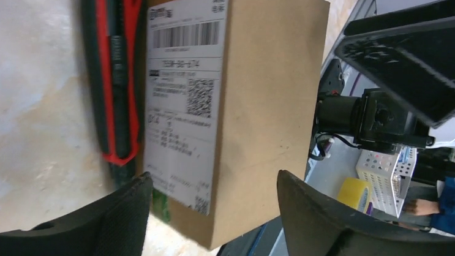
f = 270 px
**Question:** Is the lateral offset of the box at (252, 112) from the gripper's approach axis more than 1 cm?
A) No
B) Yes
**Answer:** B

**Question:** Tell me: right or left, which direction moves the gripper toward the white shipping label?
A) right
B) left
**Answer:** B

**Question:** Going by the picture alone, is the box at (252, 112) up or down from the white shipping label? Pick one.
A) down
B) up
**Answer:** A

